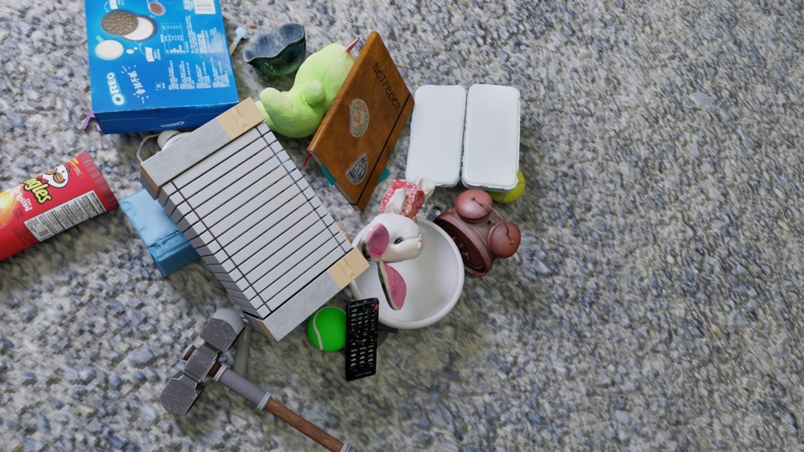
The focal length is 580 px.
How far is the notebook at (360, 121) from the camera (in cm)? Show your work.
Opposite edges: (376, 32), (361, 210)
Physical size ≈ 28.3 cm
Size in the image = √((376 − 361)² + (210 − 32)²) = 179 px
Distance = focal length × physical size / size in the image = 580 × 28.3 / 179 = 91.7 cm
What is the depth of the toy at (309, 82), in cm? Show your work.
Opposite edges: (260, 111), (359, 39)
Physical size ≈ 19.1 cm
Size in the image = √((359 − 260)² + (111 − 39)²) = 122 px
Distance = focal length × physical size / size in the image = 580 × 19.1 / 122 = 90.8 cm
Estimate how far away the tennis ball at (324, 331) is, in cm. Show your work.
Opposite edges: (326, 306), (326, 351)
Physical size ≈ 6.5 cm
Size in the image = 351 − 306 = 45 px
Distance = focal length × physical size / size in the image = 580 × 6.5 / 45 = 83.8 cm
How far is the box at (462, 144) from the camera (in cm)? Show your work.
Opposite edges: (409, 138), (519, 138)
Physical size ≈ 18.8 cm
Size in the image = 519 − 409 = 110 px
Distance = focal length × physical size / size in the image = 580 × 18.8 / 110 = 99.1 cm
